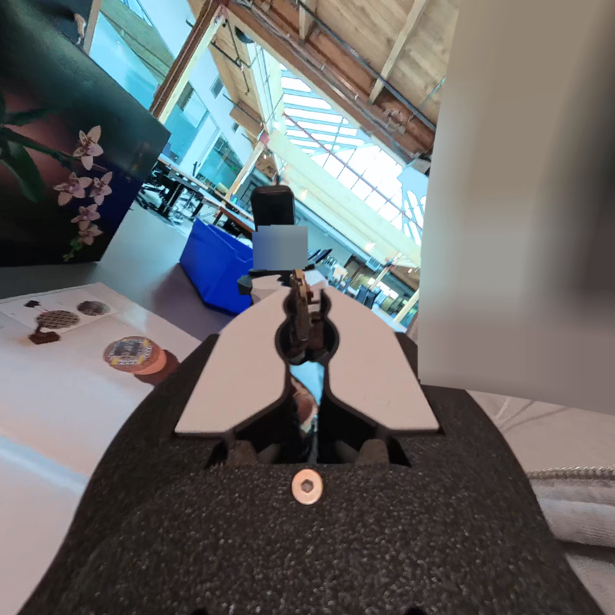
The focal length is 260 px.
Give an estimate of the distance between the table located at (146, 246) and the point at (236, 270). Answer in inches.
8.9

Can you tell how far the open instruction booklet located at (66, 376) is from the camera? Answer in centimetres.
18.1

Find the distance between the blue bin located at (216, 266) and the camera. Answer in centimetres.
42.4

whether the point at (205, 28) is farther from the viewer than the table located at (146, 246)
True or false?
true

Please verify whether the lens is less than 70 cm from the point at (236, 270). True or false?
true

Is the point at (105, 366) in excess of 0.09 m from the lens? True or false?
true

